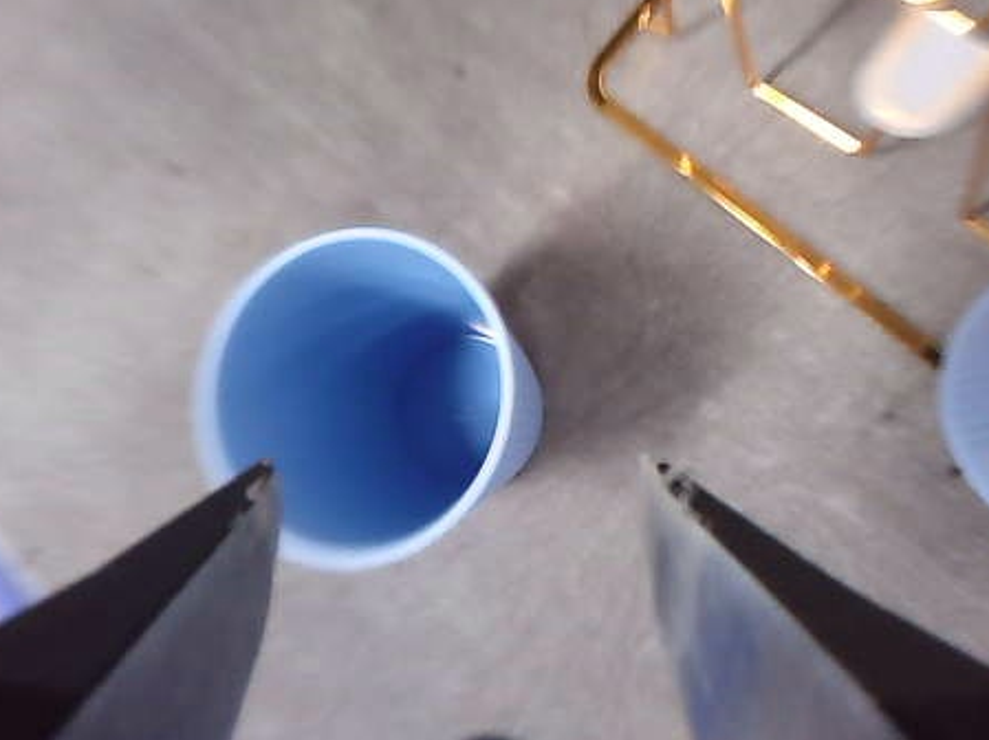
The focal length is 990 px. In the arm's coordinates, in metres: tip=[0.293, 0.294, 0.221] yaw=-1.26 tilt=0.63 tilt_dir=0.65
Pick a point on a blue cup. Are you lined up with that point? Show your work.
Blue cup: at (364, 366)
Going straight down, the gripper lands at: (620, 508)
Gap right in the image: about -0.079 m
Gap up in the image: about 0.044 m
Image right, in the arm's axes = (cos(yaw), sin(yaw)) = (cos(-1.26), sin(-1.26)) = (0.306, -0.952)
Image up, in the arm's axes = (-sin(yaw), cos(yaw)) = (0.952, 0.306)
Move = gap right * image right + gap up * image up = -0.079 * (0.306, -0.952) + 0.044 * (0.952, 0.306) = (0.018, 0.089) m
Target = tip + move = (0.293, 0.294) + (0.018, 0.089) = (0.311, 0.383) m
Distance to move = sqrt(0.018^2 + 0.089^2) = 0.091 m
Lined up (within 0.02 m)? 0.091 >= 0.02, so no
